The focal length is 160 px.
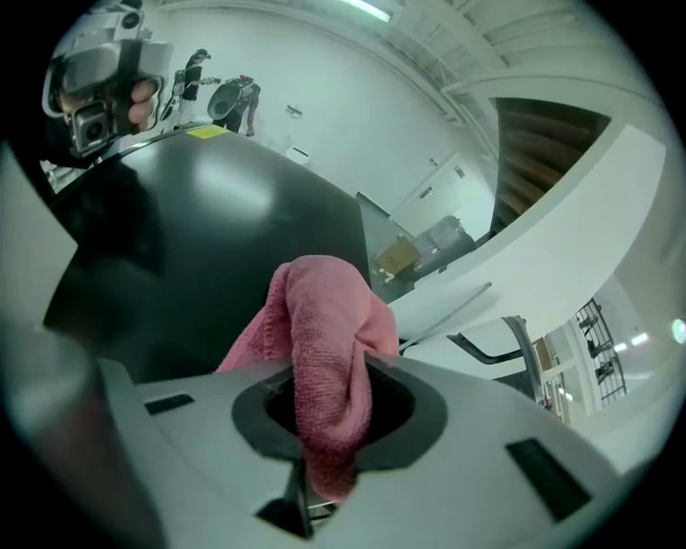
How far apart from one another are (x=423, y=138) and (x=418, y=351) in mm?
3342

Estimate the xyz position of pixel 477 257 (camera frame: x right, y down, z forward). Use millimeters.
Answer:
(739, -71, 721)

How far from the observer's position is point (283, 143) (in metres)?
2.444

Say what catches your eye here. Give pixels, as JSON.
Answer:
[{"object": "cloth", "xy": [328, 344]}]

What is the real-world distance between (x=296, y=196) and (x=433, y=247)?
224.3 cm

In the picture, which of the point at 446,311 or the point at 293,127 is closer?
the point at 446,311

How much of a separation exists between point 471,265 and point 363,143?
2847 mm

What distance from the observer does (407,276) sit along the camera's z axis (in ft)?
7.165

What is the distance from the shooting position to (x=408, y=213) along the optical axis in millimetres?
3446

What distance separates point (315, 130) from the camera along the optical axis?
229.3cm

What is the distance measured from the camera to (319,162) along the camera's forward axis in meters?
2.742

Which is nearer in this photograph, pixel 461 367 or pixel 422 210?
pixel 461 367

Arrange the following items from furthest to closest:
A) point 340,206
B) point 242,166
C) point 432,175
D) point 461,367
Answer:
1. point 432,175
2. point 461,367
3. point 340,206
4. point 242,166

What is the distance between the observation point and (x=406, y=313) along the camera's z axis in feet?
3.551

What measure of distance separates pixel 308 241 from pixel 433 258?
7.179 feet

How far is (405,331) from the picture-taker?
127.7 cm

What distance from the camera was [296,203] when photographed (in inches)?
8.78

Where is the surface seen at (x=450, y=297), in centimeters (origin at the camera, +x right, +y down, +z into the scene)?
(69.0, 16.8, 89.6)
